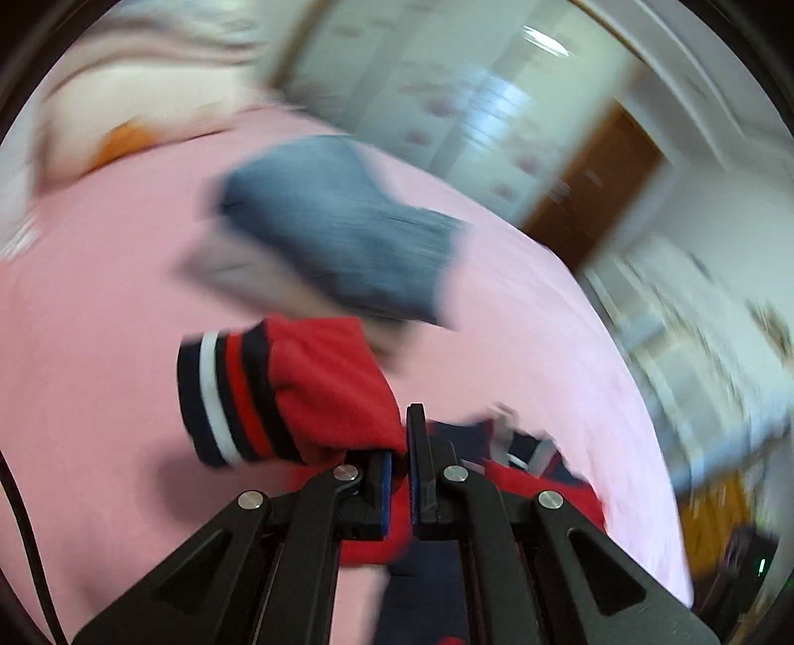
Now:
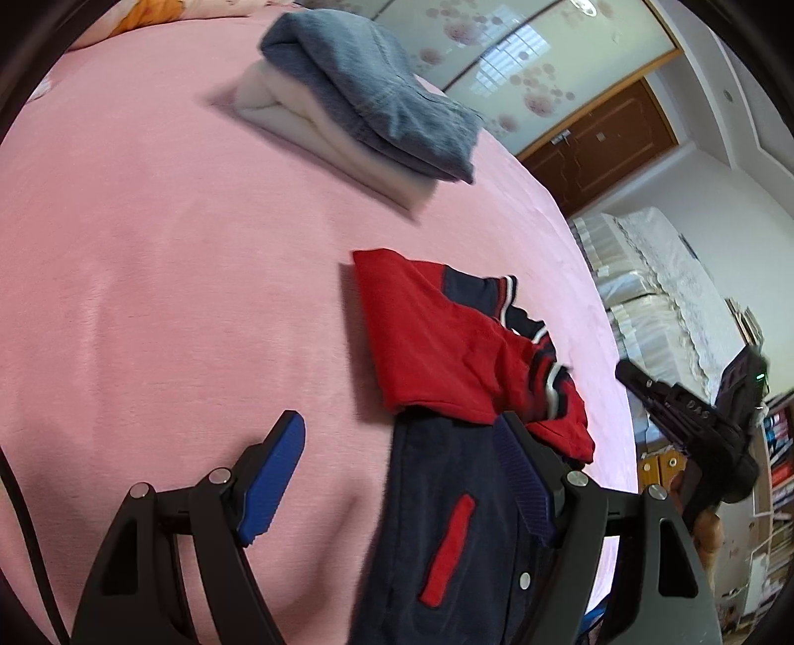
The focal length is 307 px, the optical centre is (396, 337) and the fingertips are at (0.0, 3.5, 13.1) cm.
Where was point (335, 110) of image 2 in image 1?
[295, 272]
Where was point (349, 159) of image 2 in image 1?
[322, 316]
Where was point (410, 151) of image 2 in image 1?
[371, 305]
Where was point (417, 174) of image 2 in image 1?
[388, 320]
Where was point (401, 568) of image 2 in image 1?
out of view
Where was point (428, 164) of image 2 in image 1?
[392, 318]
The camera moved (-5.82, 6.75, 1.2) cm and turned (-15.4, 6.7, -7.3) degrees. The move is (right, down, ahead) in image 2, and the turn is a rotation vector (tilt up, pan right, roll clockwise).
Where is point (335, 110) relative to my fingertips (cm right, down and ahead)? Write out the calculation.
Same point in image 1: (295, 272)
Lens distortion: too large to triangulate
Estimated depth ≈ 22.1 cm
Right of the camera ≈ -5.6 cm
Down from the camera ≈ -20.9 cm
From the fingertips = (right, down, depth) - fingertips = (-5.6, -20.9, 22.1) - (0.0, 3.5, 13.1) = (-5.6, -24.4, 9.0) cm
Is that point where the fingertips would close? no
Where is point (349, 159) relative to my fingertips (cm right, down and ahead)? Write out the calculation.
Same point in image 1: (322, 316)
Lens distortion: significant, but it mostly cancels in the depth
With the camera's turn undone = (322, 316) rotated by (15.4, -6.7, 7.3) degrees = (286, 214)
Disparity in x = 286 - 349 = -63 px
Pixels from centre = 286 - 396 = -110 px
Depth = (focal length * move right - pixels from centre * move ahead) / disparity = (307 * (-5.82) - (-110) * 1.2) / (-63) = (-1786.74 - (-132)) / (-63) = -1654.74 / (-63) = 26.3 cm
Right of the camera ≈ -4.6 cm
Down from the camera ≈ -17.6 cm
From the fingertips = (right, down, depth) - fingertips = (-4.6, -17.6, 26.3) - (0.0, 3.5, 13.1) = (-4.6, -21.1, 13.2) cm
Is that point where the fingertips would close? no
